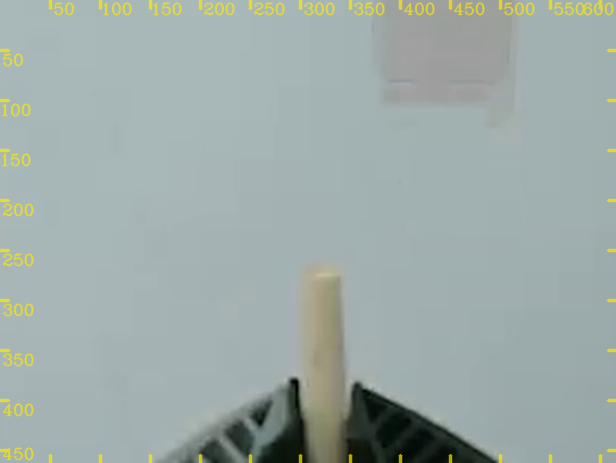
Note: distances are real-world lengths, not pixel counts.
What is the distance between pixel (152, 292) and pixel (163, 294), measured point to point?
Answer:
Approximately 0.5 cm.
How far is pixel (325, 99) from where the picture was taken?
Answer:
Approximately 42.8 cm.
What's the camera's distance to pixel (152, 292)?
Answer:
Approximately 43.2 cm.
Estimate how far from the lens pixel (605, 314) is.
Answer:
Approximately 47.4 cm.
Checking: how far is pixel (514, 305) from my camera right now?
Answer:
Approximately 46.3 cm.
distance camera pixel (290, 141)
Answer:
Approximately 42.9 cm.
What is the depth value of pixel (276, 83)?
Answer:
Approximately 42.3 cm.
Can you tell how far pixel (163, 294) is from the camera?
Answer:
Approximately 43.3 cm.
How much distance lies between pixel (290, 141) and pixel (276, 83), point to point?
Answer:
Approximately 2.5 cm.
